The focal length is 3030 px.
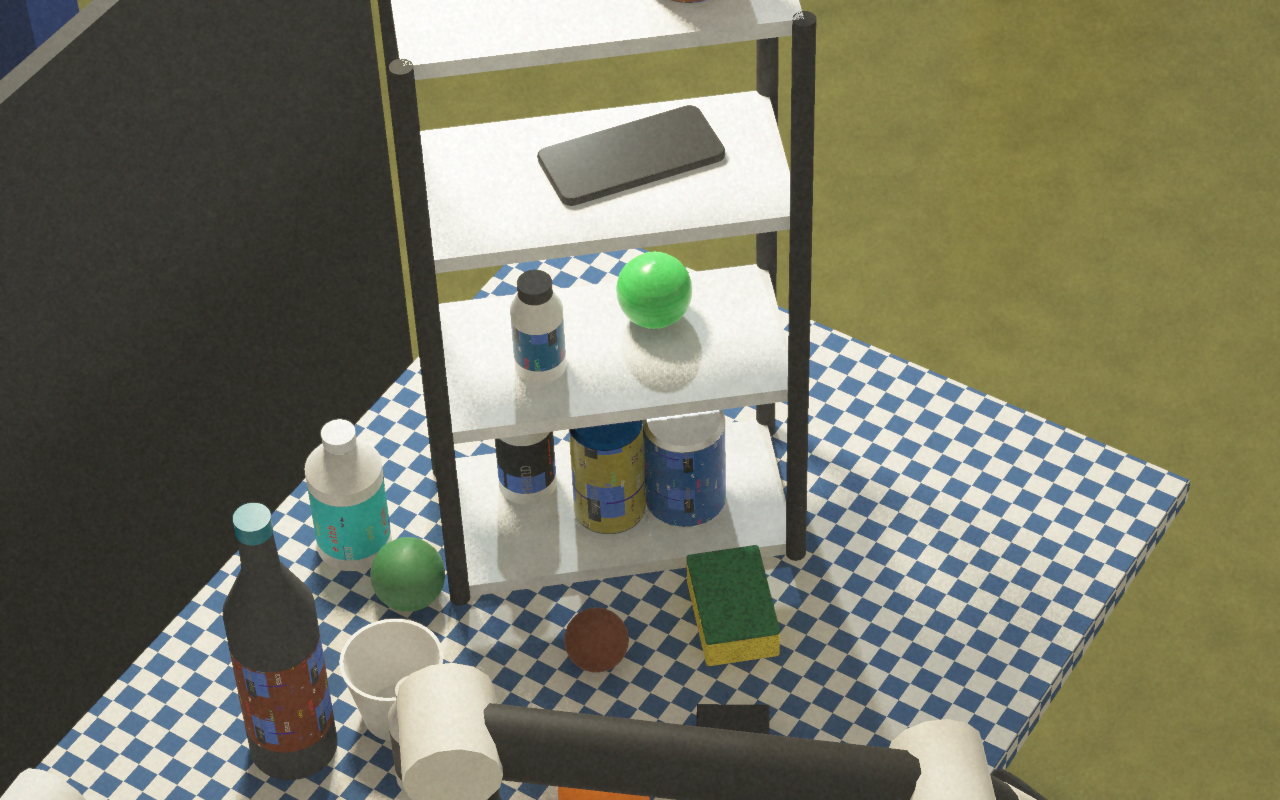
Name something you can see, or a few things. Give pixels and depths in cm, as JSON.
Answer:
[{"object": "ball", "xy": [596, 640], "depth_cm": 262.7}, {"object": "bottle", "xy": [537, 329], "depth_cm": 255.7}]

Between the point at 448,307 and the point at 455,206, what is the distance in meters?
0.22

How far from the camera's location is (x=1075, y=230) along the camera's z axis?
395.3cm

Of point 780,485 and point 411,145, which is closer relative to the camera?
point 411,145

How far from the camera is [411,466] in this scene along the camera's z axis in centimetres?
283.9

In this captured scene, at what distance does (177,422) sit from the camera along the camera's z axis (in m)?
3.02

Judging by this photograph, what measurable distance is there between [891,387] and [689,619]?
34.1 cm

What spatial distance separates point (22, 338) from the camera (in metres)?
2.74

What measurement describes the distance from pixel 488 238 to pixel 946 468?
59.2cm

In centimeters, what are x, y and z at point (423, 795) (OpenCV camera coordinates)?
(-15.2, 27.8, 212.7)

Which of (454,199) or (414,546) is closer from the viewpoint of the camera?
(454,199)

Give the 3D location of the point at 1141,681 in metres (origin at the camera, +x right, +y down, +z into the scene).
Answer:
(0.570, 0.320, 3.448)

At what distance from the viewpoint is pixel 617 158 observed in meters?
2.48

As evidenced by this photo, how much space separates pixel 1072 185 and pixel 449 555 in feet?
5.20

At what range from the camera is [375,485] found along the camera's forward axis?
2693mm

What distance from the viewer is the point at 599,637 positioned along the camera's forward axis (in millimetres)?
2628

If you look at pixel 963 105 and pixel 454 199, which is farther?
pixel 963 105

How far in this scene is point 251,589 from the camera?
244.2 centimetres
